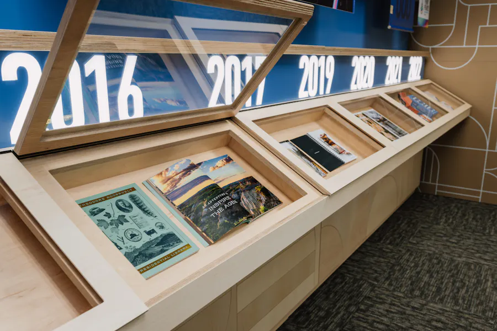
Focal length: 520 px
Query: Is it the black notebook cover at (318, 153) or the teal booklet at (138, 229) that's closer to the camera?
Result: teal booklet
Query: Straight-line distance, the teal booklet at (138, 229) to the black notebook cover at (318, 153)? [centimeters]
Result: 83
